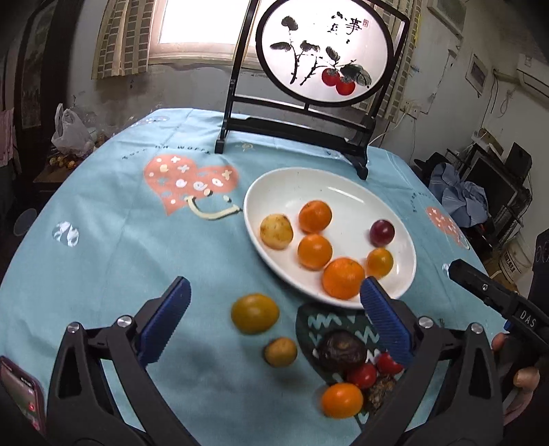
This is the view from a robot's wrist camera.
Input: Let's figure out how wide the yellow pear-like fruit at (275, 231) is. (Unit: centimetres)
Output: 3.8 centimetres
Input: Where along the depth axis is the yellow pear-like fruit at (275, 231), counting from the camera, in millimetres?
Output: 227 millimetres
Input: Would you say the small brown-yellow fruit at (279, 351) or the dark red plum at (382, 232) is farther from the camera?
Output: the dark red plum
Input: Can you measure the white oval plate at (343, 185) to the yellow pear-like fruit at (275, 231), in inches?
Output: 8.0 inches
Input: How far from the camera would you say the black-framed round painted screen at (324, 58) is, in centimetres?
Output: 34.9 centimetres
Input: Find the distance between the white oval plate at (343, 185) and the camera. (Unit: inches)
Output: 14.5 inches
